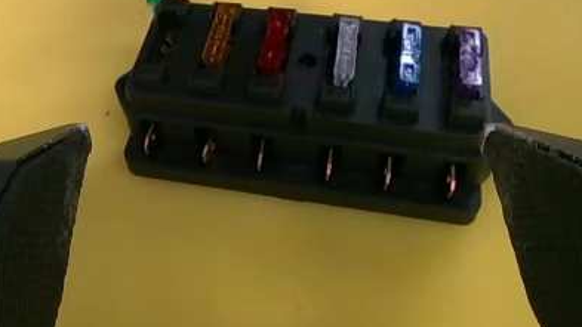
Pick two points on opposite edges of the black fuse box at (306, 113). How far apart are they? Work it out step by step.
Actual size ≈ 5.0 cm
Edges: (294, 199), (322, 15)
Size in the image = √((322 - 294)² + (199 - 15)²) = 186 px
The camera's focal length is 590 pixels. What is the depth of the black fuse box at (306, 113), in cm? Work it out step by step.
Depth = focal length · actual size / size in the image = 590 · 5.0 / 186 = 15.9 cm
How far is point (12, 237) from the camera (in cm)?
7.0
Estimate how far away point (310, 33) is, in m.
0.155
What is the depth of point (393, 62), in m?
0.145
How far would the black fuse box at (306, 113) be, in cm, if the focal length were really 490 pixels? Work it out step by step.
Depth = focal length · actual size / size in the image = 490 · 5.0 / 186 = 13.2 cm
